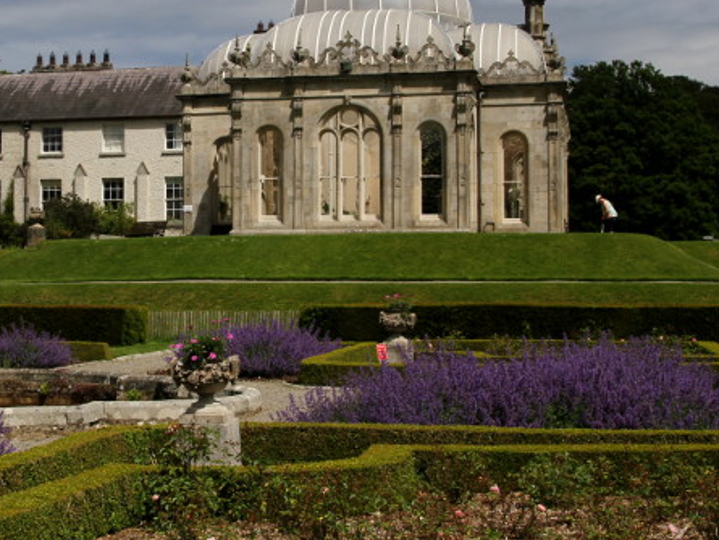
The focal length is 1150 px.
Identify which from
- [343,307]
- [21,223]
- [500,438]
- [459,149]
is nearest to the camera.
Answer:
[500,438]

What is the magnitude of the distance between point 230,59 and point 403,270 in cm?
1313

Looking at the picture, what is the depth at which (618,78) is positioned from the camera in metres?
61.3

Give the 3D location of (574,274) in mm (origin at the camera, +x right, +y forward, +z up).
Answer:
(5923, 33259, -81)

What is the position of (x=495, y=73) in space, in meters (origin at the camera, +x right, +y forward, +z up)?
(4.92, 42.89, 7.21)

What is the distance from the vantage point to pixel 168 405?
48.5 ft

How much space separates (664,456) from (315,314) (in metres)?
15.0

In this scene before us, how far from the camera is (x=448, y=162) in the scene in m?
40.6

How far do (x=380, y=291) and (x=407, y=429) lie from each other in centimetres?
1854

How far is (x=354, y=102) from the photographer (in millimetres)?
40875

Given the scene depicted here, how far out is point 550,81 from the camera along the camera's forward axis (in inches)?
1678

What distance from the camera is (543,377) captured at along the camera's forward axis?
38.3ft

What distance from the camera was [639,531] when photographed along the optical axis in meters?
7.24

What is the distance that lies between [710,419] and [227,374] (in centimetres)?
471

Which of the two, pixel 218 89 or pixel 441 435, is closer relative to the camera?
pixel 441 435

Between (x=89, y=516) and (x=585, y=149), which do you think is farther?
(x=585, y=149)

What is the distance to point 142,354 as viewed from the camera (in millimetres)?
22828

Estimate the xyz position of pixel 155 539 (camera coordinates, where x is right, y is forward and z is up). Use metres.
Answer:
(-1.41, 8.00, -1.86)

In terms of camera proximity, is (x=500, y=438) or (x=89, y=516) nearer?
(x=89, y=516)

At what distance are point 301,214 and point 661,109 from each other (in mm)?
26472

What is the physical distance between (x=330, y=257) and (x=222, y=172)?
11022mm

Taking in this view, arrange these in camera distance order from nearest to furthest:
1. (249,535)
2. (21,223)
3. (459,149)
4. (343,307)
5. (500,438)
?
(249,535) < (500,438) < (343,307) < (459,149) < (21,223)

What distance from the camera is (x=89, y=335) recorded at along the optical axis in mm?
24473
